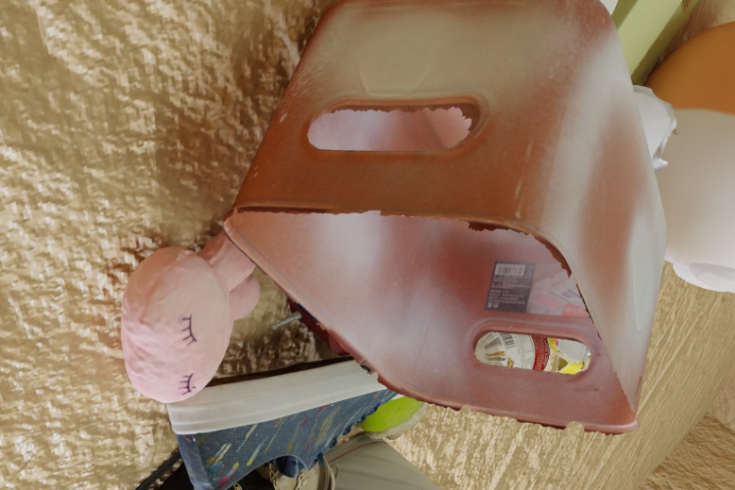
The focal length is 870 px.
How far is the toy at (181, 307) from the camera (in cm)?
51.0
